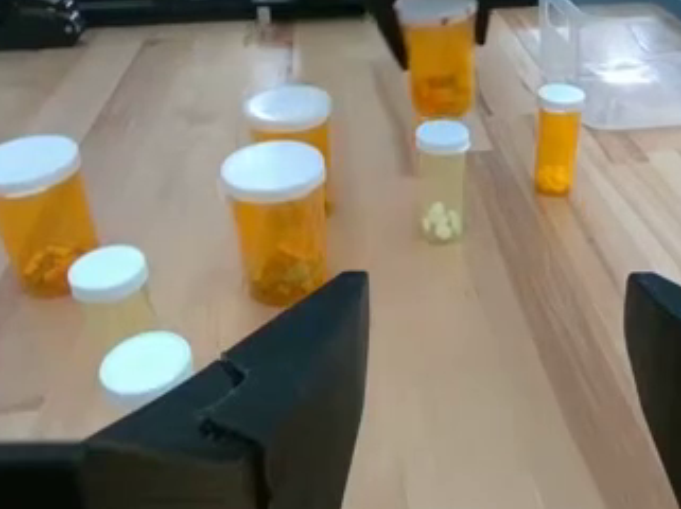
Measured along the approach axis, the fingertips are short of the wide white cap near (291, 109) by 0.255 m.
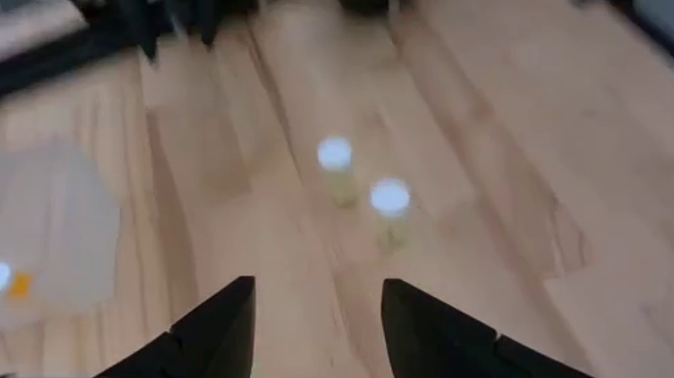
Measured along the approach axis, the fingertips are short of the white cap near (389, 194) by 0.199 m.
